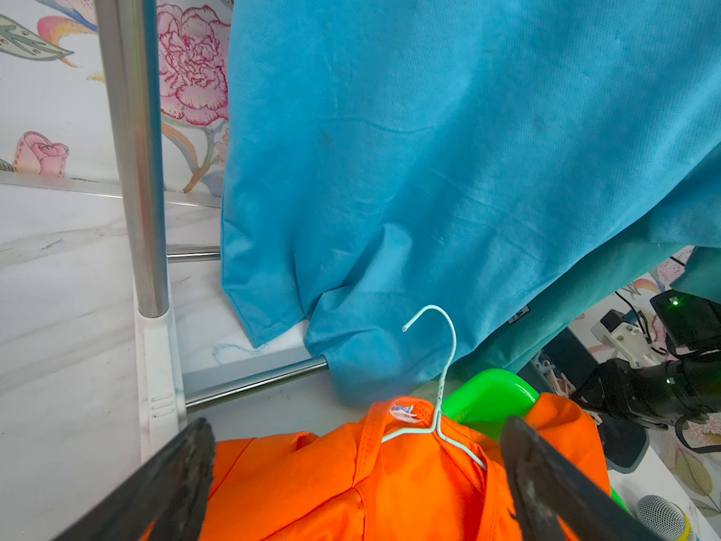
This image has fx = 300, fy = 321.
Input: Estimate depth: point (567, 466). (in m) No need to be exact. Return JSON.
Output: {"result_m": 0.07}
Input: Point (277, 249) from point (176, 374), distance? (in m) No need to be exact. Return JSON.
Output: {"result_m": 0.15}
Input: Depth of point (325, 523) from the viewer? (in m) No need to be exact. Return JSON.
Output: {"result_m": 0.17}
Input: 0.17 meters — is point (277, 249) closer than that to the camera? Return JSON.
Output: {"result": false}
